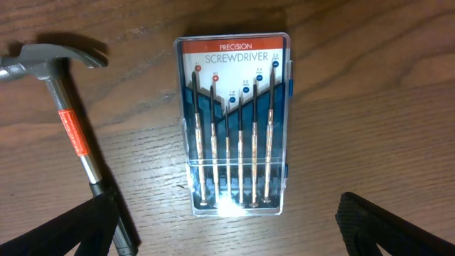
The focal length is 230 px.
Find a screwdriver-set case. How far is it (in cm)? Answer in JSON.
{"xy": [236, 66], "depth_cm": 15.1}
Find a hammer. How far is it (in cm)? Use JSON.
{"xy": [37, 62], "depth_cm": 14.2}
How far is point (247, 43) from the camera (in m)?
0.15
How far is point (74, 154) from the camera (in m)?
0.18
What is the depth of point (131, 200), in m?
0.19
